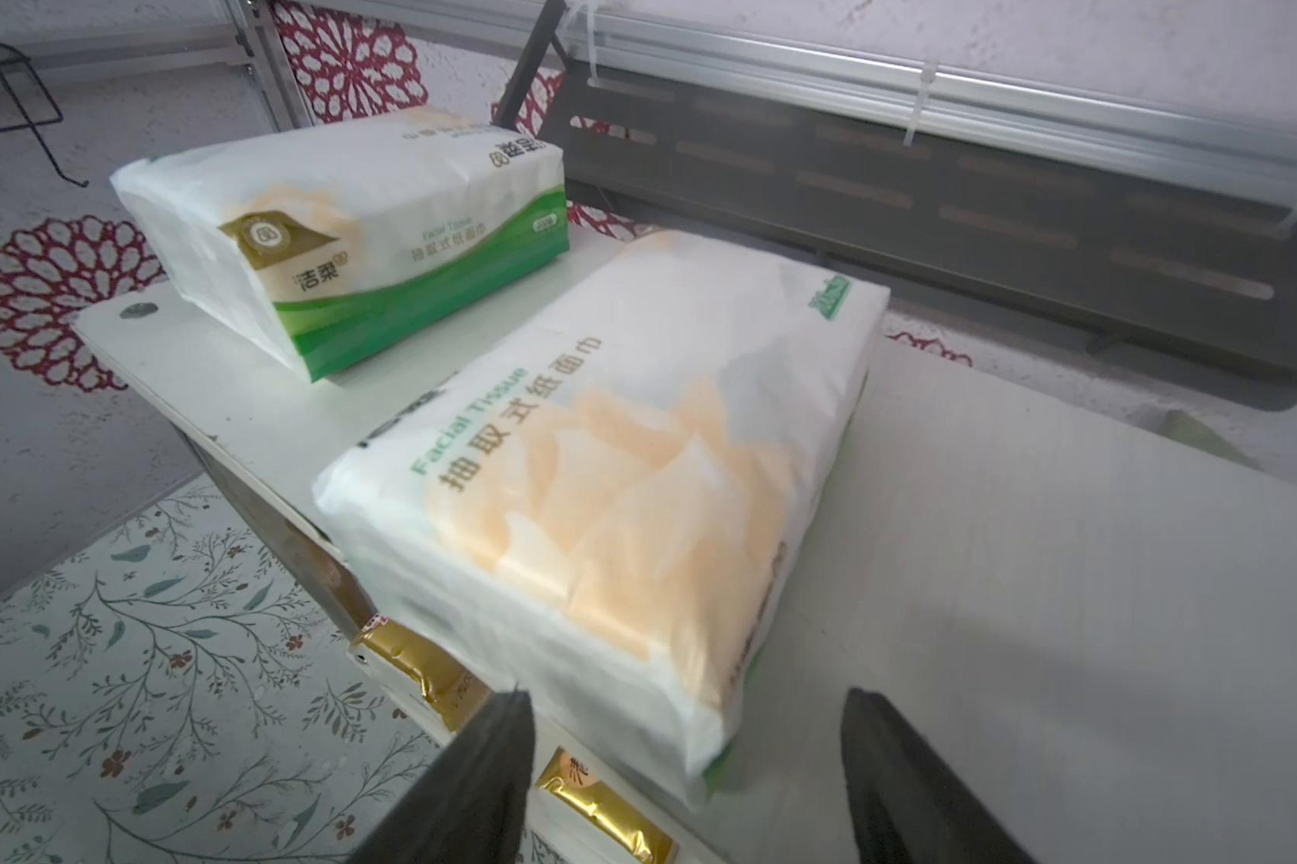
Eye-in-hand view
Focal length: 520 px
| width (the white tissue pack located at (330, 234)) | 8.8 cm |
